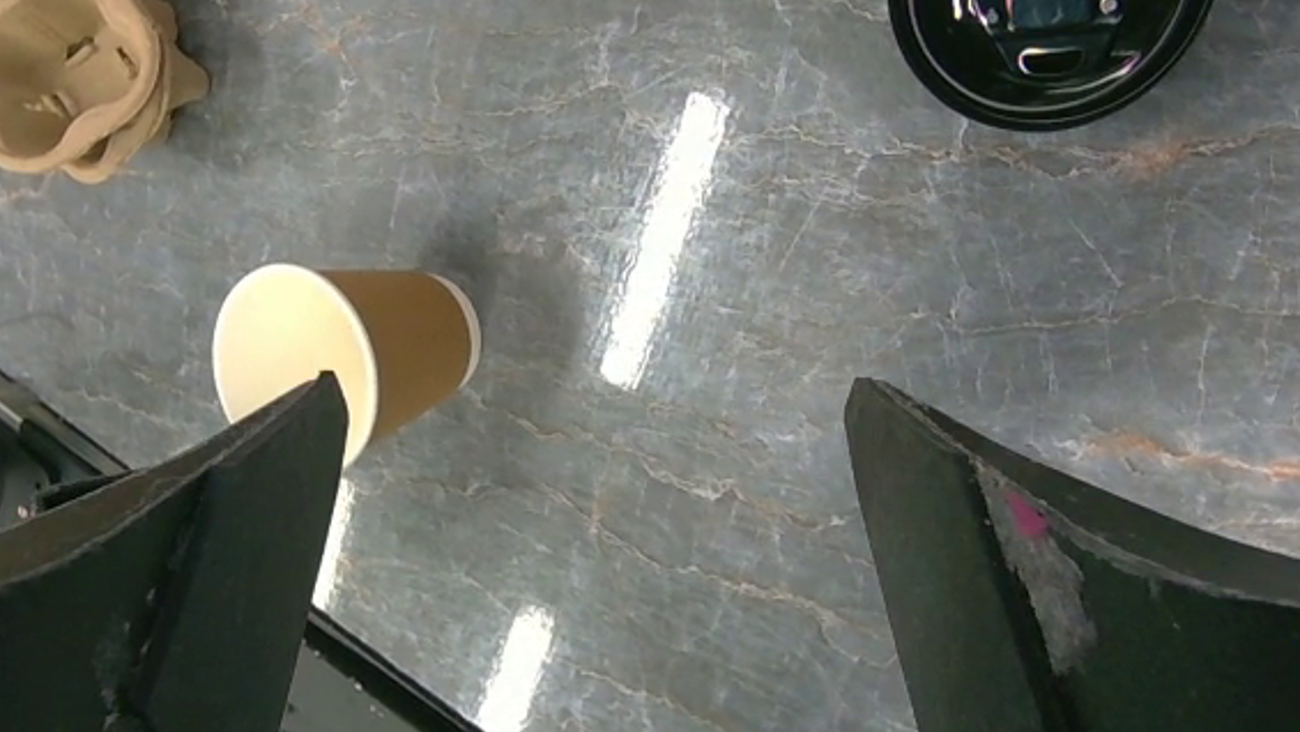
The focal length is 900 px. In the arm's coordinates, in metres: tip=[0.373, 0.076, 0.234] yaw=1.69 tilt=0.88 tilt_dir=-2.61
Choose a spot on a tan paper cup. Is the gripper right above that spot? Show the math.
Tan paper cup: at (396, 334)
Going straight down, the gripper lands at: (849, 285)
Error right in the image ≈ -0.164 m
Error up in the image ≈ -0.020 m
Image right, in the arm's axes = (cos(yaw), sin(yaw)) = (cos(1.69), sin(1.69)) = (-0.119, 0.993)
Image up, in the arm's axes = (-sin(yaw), cos(yaw)) = (-0.993, -0.119)
Move = error right × image right + error up × image up = -0.164 × (-0.119, 0.993) + (-0.020) × (-0.993, -0.119) = (0.039, -0.160) m
Target = tip + move = (0.373, 0.076) + (0.039, -0.160) = (0.412, -0.084) m
Length of the move = √(0.039² + (-0.160)²) = 0.165 m
Lined up (within 0.02 m)? 0.165 ≥ 0.02, so no
